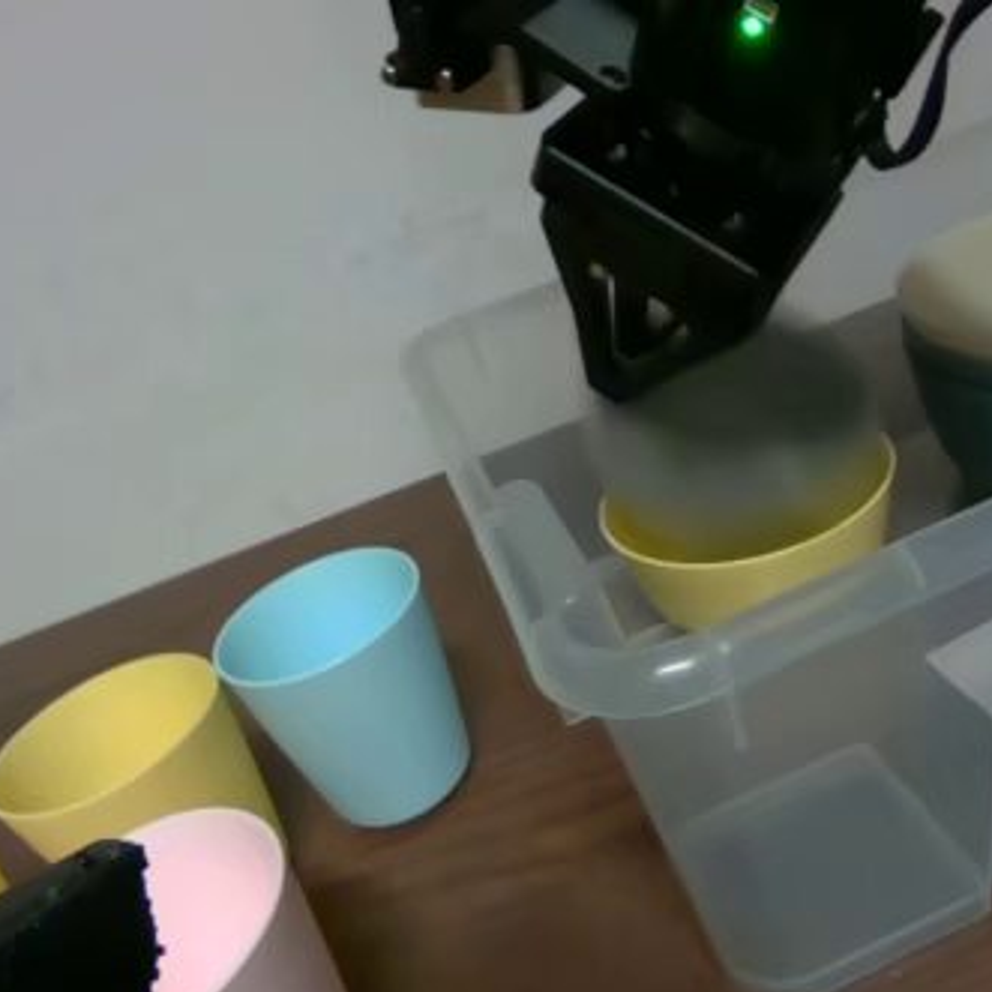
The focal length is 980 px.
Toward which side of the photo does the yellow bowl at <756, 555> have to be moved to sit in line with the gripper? left
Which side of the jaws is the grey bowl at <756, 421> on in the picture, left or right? right
